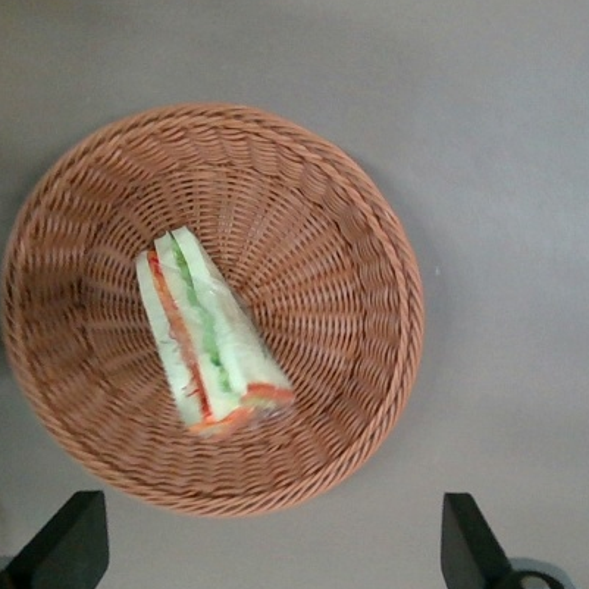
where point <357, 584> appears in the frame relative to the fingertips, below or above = below
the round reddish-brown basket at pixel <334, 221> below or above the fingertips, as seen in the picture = above
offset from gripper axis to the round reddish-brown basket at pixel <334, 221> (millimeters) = 23 right, then 79 up
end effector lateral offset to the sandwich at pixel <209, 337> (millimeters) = 55 left
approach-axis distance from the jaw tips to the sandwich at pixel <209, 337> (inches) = 7.5
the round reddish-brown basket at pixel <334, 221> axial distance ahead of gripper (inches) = 10.5
